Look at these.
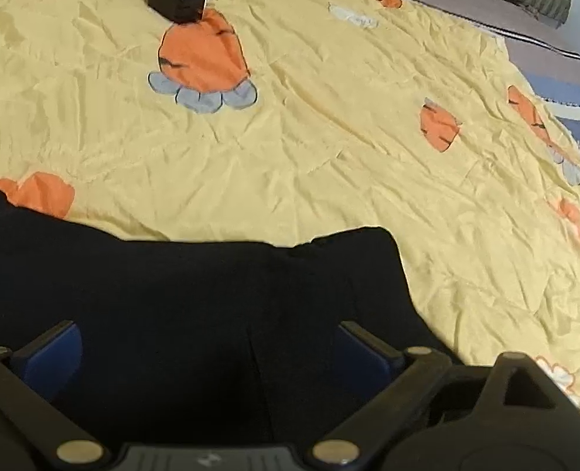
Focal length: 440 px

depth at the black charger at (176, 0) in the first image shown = 441 millimetres.
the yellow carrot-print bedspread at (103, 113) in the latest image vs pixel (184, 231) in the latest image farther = The yellow carrot-print bedspread at (103, 113) in the latest image.
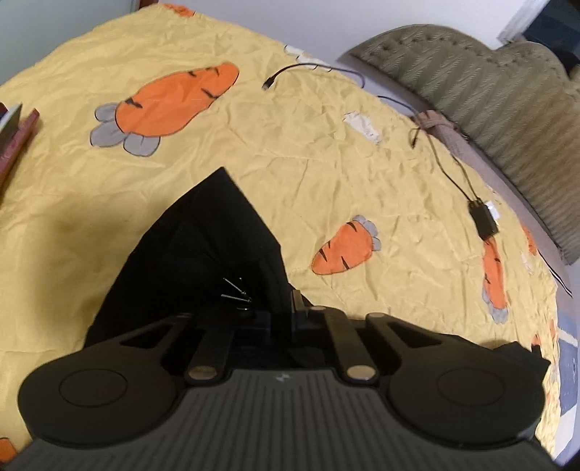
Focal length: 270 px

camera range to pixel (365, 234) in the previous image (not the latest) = 320 millimetres.
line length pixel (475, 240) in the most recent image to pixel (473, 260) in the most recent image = 59 millimetres.
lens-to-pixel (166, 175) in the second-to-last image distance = 309 millimetres.
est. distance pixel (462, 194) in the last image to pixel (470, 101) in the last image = 540 millimetres.
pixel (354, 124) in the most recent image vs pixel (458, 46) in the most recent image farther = Pixel (458, 46) in the most recent image.
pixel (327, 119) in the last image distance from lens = 375 millimetres.
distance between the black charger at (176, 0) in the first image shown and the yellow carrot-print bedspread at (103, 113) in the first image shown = 207 millimetres.
